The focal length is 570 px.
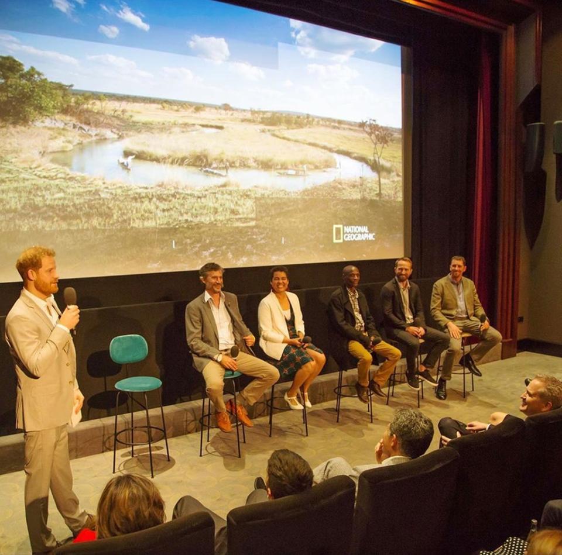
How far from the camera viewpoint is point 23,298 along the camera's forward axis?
251cm

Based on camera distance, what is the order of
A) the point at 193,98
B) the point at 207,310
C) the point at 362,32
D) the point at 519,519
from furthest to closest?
the point at 362,32, the point at 193,98, the point at 207,310, the point at 519,519

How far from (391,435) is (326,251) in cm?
372

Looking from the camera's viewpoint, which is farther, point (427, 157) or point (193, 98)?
point (427, 157)

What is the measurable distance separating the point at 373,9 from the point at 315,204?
209 centimetres

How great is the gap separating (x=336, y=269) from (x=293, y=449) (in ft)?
7.65

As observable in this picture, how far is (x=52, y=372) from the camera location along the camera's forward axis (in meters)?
2.56

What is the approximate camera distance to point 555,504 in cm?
192

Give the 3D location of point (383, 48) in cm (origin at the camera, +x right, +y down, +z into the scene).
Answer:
(110, -246, 612)

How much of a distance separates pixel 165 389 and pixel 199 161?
6.42ft

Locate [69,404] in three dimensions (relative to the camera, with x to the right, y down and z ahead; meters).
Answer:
(-0.98, 0.59, 2.63)

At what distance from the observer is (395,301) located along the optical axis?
5.05 m

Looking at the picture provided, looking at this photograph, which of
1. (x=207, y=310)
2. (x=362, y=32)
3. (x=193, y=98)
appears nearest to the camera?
(x=207, y=310)

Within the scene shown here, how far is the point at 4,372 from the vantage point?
3770 millimetres

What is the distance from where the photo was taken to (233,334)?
13.9ft

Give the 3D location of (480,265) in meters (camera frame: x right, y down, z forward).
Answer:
(2.31, -0.14, 6.61)

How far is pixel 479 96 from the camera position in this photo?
6527 millimetres

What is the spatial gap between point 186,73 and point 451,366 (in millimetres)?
3423

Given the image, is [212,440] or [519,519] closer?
[519,519]

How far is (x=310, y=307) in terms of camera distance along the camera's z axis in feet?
16.9

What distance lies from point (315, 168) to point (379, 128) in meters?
0.99

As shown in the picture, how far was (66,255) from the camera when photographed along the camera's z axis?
439 cm

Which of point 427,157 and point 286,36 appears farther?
point 427,157
